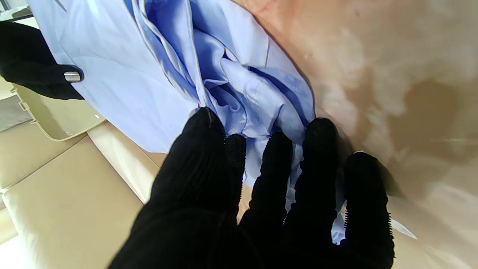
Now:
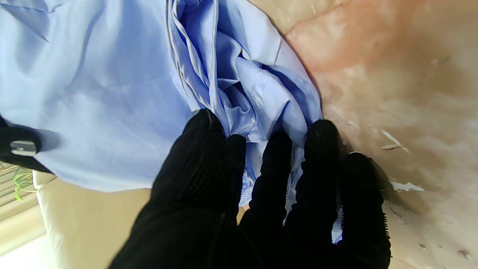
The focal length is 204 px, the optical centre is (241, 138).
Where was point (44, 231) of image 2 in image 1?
[16, 232]
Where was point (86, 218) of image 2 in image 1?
[60, 216]
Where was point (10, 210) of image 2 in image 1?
out of view
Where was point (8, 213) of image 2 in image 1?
out of view
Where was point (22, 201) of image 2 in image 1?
out of view
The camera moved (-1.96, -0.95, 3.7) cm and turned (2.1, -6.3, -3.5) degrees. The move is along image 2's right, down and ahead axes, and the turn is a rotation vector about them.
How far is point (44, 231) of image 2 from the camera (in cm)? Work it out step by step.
Same point in image 1: (16, 232)
Lens distortion: too large to triangulate
Depth ≈ 41.5 cm
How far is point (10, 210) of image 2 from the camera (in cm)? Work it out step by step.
Same point in image 1: out of view, so can't triangulate
Depth ≈ 43.5 cm
